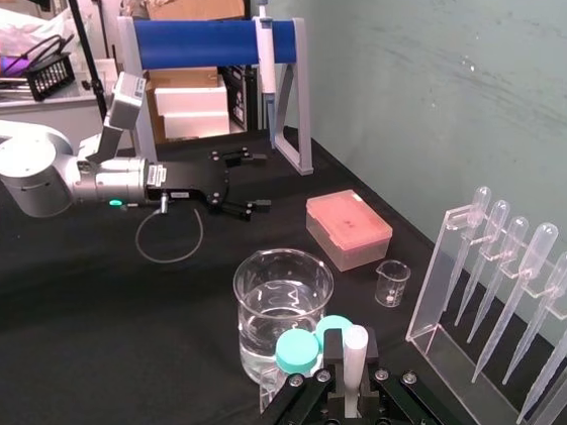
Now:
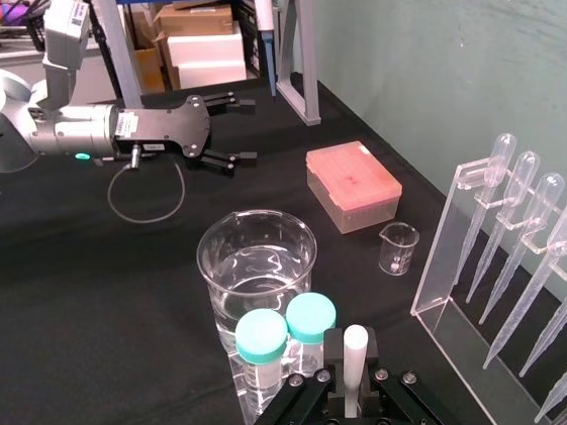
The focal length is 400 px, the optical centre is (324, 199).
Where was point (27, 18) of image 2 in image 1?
[28, 71]
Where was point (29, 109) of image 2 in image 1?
[78, 162]
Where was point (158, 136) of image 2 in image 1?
[184, 186]
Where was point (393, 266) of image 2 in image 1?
[388, 298]
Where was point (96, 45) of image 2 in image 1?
[93, 97]
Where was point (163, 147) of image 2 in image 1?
[187, 195]
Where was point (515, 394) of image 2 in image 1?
[499, 404]
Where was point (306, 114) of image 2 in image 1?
[300, 165]
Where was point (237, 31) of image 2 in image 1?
[221, 84]
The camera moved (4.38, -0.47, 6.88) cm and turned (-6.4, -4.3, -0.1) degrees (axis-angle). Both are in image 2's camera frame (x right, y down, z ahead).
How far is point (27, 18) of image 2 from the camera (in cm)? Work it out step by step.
In image 1: (28, 71)
Lens distortion: small
Without the rotation = (28, 71) rotated by (6.4, 4.3, 0.1) degrees = (61, 27)
Disparity in x = 61 - 27 = 34 px
Pixels from centre = 61 - 324 = -263 px
Depth = (focal length · move right - pixels from centre · move ahead) / disparity = (400 · 4.38 - (-263) · 6.88) / 34 = (1752 - (-1809.44)) / 34 = 3561.44 / 34 = 104.7 cm
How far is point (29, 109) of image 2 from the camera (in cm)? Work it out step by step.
In image 1: (78, 162)
Lens distortion: small
Without the rotation = (78, 162) rotated by (6.4, 4.3, 0.1) degrees = (114, 118)
Disparity in x = 114 - 29 = 85 px
Pixels from centre = 114 - 324 = -210 px
Depth = (focal length · move right - pixels from centre · move ahead) / disparity = (400 · 4.38 - (-210) · 6.88) / 85 = (1752 - (-1444.8)) / 85 = 3196.8 / 85 = 37.6 cm
